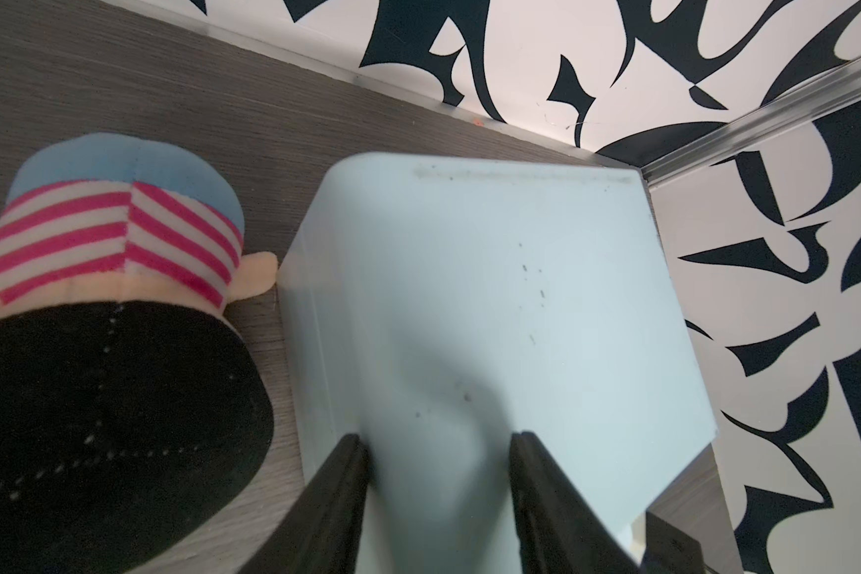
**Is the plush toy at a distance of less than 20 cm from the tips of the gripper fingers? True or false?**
true

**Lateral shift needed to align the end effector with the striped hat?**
left 12.9 cm

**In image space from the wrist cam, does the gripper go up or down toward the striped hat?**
up

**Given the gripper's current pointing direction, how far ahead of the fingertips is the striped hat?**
7.0 cm

